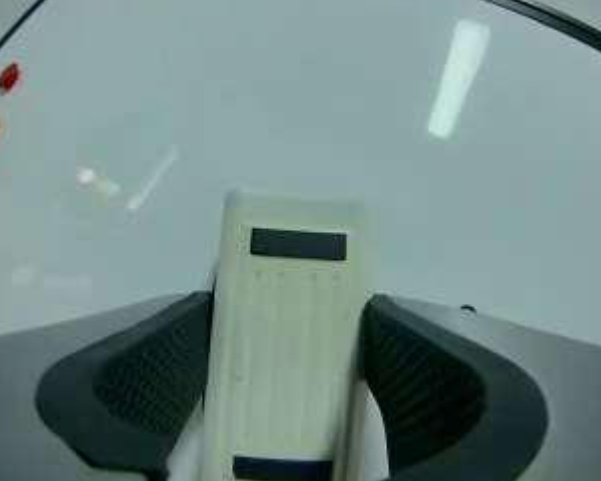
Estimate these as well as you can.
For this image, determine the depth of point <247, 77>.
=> Approximately 14.1cm.
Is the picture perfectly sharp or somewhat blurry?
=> Blurry
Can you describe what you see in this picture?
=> Two dark, textured gripper fingers hold a cream-coloured block with two black strips in front of a glossy white surface that reflects lights.
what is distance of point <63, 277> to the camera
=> Approximately 14.0cm.
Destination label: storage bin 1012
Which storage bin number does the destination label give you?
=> Storage bin 1012
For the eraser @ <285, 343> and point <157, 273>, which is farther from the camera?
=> Point <157, 273>.
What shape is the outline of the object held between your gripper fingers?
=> Rectangular
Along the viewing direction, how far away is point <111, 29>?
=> Approximately 17.1cm.
